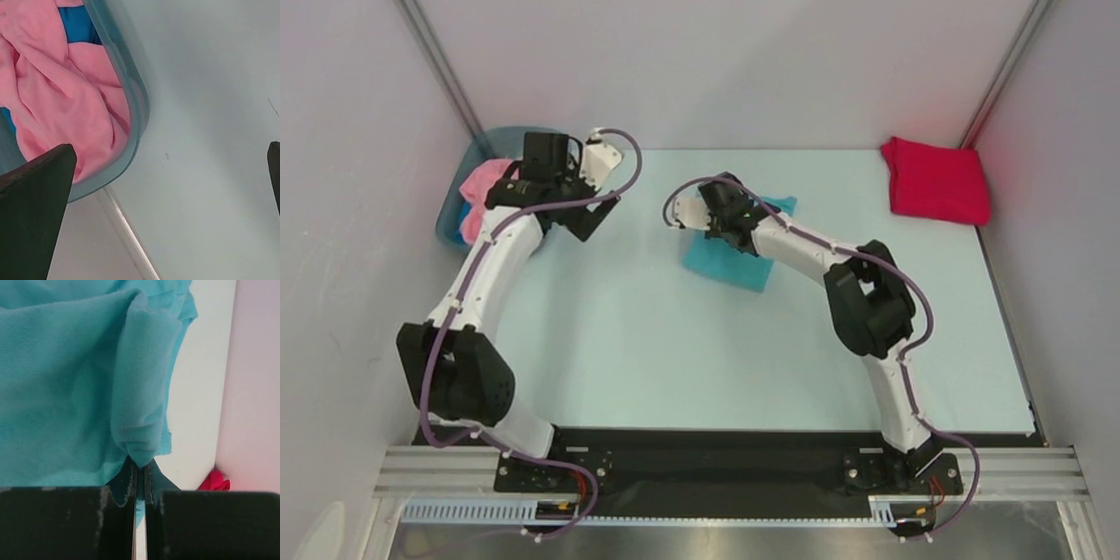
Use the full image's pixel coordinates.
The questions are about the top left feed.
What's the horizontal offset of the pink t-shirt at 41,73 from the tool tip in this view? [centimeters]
14.0 cm to the left.

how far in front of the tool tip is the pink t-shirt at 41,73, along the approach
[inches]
Looks like 7.1 in.

